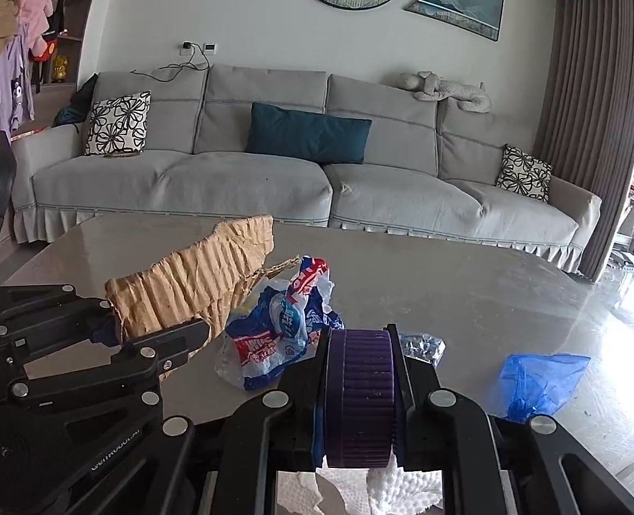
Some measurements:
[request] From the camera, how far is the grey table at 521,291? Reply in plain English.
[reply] 60.1 centimetres or so.
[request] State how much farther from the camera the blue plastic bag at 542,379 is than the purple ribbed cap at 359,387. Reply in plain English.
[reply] Just about 20.5 centimetres.
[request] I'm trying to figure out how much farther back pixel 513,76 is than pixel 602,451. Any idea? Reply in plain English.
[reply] It's 173.9 centimetres deeper.
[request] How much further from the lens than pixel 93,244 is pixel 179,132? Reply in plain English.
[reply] Depth difference is 112.3 centimetres.
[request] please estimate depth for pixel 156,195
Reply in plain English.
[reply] 124.9 centimetres.
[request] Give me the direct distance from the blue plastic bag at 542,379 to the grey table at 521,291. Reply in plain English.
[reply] roughly 36.5 centimetres
